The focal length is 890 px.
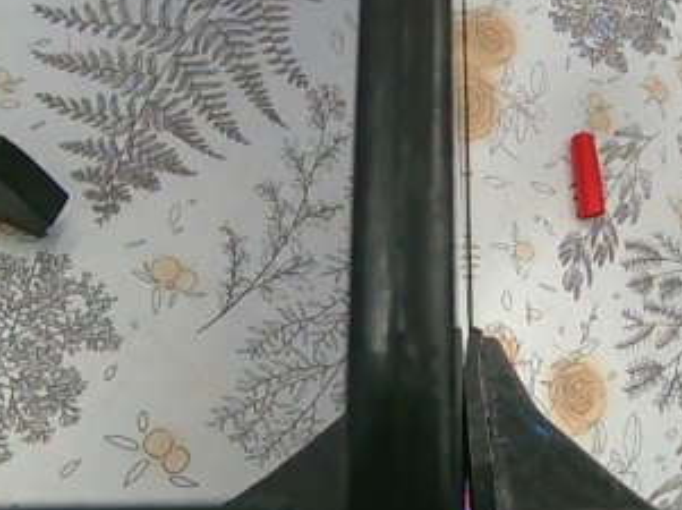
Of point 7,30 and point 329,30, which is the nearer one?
point 7,30

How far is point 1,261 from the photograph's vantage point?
310mm

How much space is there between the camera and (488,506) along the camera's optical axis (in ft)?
0.256

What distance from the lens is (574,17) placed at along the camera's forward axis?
439 mm

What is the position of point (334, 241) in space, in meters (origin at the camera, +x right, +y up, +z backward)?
(-0.002, 0.005, -0.351)

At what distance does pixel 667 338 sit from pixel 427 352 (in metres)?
0.352

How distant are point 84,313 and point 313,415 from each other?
86mm

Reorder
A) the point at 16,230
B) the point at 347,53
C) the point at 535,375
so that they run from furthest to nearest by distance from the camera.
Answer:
the point at 347,53
the point at 535,375
the point at 16,230

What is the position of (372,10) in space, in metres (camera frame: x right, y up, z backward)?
(0.003, 0.021, -0.075)

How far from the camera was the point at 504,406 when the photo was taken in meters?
0.106

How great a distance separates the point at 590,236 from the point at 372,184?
341 mm

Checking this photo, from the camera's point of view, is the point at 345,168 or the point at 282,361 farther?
the point at 345,168

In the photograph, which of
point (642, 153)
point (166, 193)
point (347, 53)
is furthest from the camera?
point (642, 153)

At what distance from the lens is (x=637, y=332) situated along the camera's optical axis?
1.255ft

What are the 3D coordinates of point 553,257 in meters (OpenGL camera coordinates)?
(0.094, -0.001, -0.382)

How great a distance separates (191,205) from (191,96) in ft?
0.151

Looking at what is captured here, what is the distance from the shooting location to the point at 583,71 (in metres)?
0.428

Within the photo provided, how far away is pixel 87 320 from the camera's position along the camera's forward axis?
31.2cm

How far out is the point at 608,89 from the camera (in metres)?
0.429

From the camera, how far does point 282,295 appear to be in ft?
1.103

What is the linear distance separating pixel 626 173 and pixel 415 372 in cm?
37.6

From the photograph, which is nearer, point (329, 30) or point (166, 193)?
point (166, 193)

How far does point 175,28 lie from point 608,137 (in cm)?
20.4
